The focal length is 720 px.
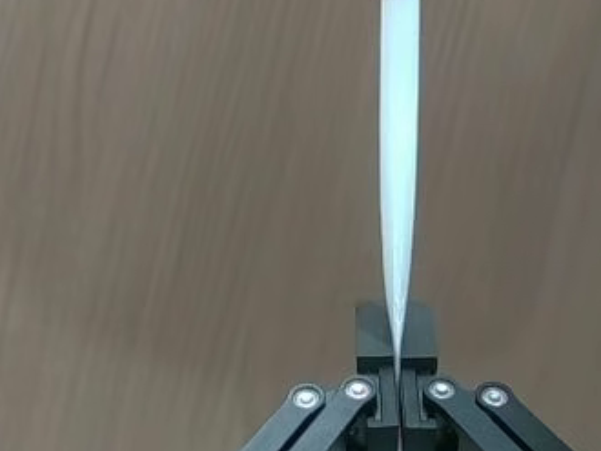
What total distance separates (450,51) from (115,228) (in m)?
0.209

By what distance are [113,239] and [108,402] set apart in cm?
7.7

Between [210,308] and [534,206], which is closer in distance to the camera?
[210,308]

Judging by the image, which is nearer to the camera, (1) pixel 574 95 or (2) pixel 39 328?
(2) pixel 39 328

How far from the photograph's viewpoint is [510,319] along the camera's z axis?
504 mm

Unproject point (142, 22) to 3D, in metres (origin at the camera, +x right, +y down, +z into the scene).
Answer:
(-0.063, -0.082, 0.289)

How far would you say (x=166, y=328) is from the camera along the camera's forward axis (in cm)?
34.2

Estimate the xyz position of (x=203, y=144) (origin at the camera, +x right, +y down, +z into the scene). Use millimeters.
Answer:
(-43, -36, 323)

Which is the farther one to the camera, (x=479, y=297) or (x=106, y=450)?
(x=479, y=297)

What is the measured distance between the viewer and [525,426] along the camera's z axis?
0.148 metres

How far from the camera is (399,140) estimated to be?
15.9 cm

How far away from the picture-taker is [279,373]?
39.5cm

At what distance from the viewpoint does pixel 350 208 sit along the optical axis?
0.389m

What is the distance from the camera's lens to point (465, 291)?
1.528 ft

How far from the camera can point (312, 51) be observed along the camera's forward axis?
0.343 m

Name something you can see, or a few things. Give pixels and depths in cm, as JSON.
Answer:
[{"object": "straw", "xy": [399, 164], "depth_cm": 16.0}]

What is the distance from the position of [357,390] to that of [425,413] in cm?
1.6

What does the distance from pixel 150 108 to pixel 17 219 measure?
6.7 centimetres
